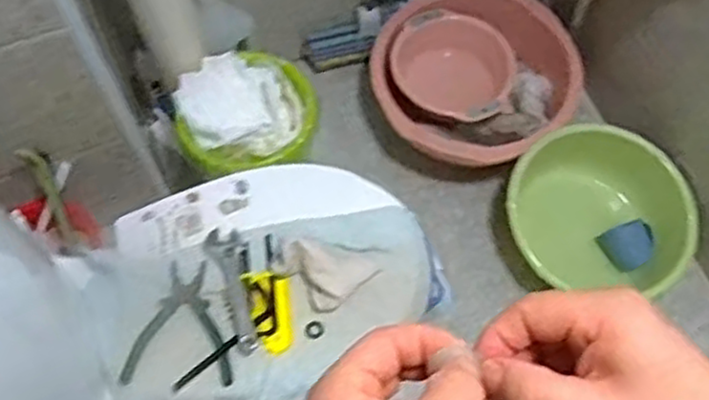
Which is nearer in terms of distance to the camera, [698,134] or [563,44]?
[698,134]

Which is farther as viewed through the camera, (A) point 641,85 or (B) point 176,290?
(A) point 641,85

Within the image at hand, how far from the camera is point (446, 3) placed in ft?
4.636

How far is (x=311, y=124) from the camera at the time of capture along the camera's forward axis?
4.175ft

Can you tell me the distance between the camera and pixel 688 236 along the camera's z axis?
1316 mm

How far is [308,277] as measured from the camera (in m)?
0.998

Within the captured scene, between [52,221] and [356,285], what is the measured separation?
615 millimetres

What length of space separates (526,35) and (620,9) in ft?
0.613

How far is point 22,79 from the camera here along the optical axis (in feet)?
3.580

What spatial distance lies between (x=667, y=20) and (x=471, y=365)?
1.018 metres

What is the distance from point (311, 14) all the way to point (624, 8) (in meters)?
0.593

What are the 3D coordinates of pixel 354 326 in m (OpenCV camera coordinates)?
(-0.001, 0.169, 0.969)

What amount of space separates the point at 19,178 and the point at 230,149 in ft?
1.185

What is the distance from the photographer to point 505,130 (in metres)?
1.461

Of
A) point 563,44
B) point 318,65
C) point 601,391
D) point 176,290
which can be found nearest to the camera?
point 601,391

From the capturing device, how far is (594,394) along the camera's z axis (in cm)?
30.8

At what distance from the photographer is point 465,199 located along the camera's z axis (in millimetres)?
1423

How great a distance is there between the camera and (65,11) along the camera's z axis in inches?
39.34

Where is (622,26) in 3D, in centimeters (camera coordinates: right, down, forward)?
(47.3, -30.6, 128.3)

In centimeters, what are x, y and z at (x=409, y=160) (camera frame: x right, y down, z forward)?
(11.3, -8.2, 149.7)

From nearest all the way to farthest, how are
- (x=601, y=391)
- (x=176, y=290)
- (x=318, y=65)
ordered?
(x=601, y=391) → (x=176, y=290) → (x=318, y=65)

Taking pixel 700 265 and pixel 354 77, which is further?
pixel 354 77

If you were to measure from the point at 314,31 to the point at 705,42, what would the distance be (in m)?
0.737
